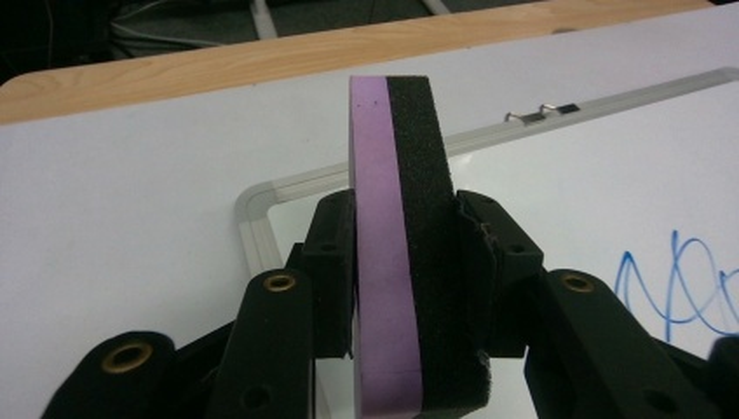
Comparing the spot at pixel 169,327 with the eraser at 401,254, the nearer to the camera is the eraser at 401,254.
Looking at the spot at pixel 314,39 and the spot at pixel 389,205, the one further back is the spot at pixel 314,39.
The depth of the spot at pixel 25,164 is 9.5 in.
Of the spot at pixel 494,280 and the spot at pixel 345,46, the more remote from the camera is the spot at pixel 345,46.
